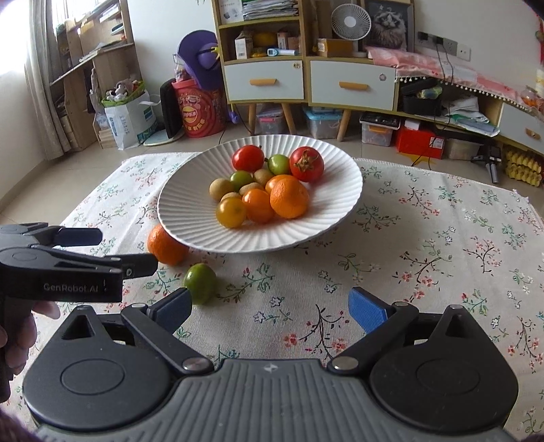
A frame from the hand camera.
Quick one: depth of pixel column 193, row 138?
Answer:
128.0 centimeters.
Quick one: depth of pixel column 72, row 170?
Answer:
133.5 centimeters.
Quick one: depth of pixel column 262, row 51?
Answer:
93.4 centimeters.
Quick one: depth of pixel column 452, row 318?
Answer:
7.0 centimeters.
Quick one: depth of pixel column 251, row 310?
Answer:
18.7 centimeters.
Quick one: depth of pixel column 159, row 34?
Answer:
108.0 centimeters.
